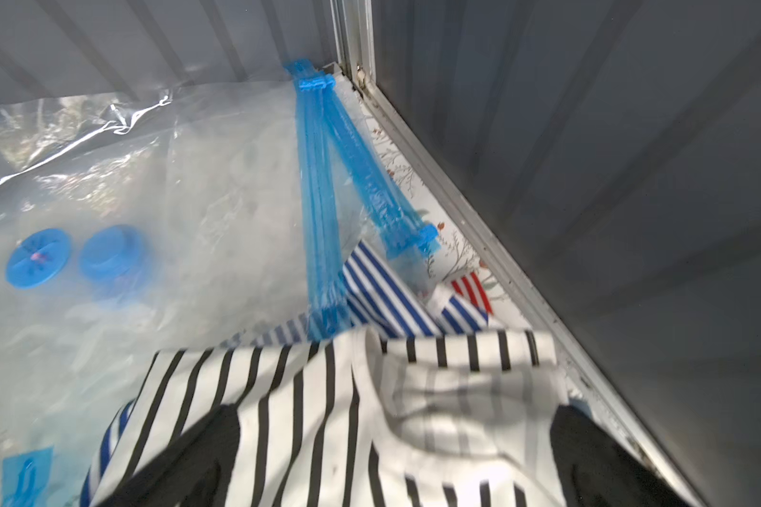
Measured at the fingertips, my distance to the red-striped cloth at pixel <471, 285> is 20.0 centimeters.
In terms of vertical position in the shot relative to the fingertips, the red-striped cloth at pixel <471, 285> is further up.
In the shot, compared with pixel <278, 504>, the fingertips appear higher.
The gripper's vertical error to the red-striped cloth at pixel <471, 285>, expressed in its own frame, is 7.1 centimeters down.
